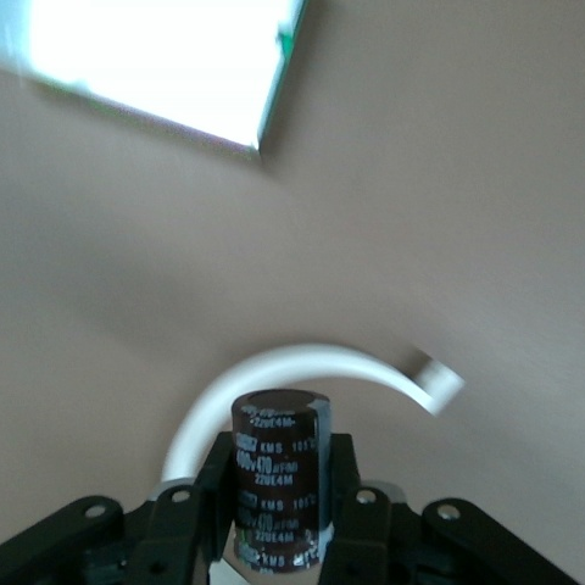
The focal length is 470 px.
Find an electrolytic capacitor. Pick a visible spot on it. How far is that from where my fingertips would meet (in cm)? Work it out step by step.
Where the fingertips would meet: at (283, 476), depth ~ 16.4 cm
Electrolytic capacitor: at (277, 473), depth ~ 12.9 cm
Ahead = object depth - fingertip depth = 12.9 - 16.4 = -3.5 cm
Right of the fingertips ~ 0.0 cm
Down from the fingertips ~ -1.4 cm
Straight-line distance = sqrt(ahead**2 + right**2 + down**2) = sqrt((-3.5)**2 + 0.0**2 + (-1.4)**2) = 3.8 cm
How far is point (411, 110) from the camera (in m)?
0.253
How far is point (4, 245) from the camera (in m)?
0.250
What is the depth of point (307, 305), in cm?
26.2
